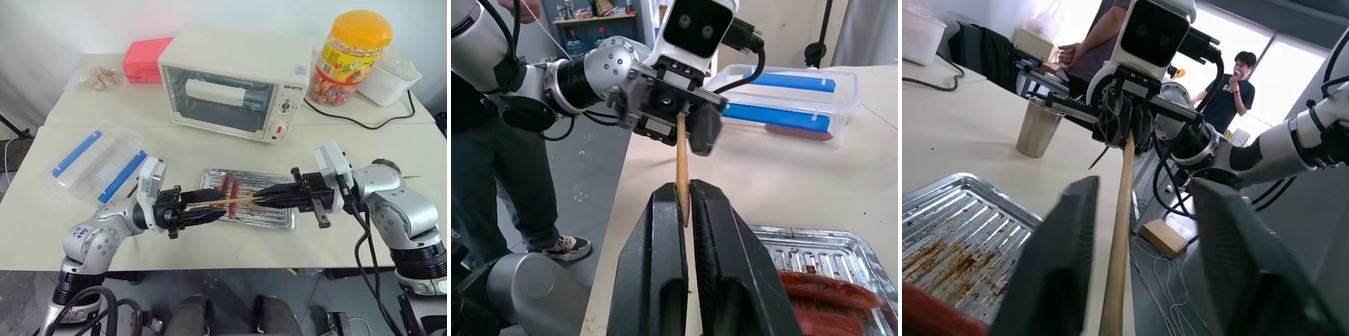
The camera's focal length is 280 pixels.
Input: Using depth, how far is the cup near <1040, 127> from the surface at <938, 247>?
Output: 26.6 cm.
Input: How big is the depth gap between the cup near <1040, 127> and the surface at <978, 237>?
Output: 20.0 cm.
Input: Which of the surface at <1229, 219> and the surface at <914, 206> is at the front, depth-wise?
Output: The surface at <1229, 219>.
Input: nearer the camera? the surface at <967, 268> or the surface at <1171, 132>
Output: The surface at <967, 268>.
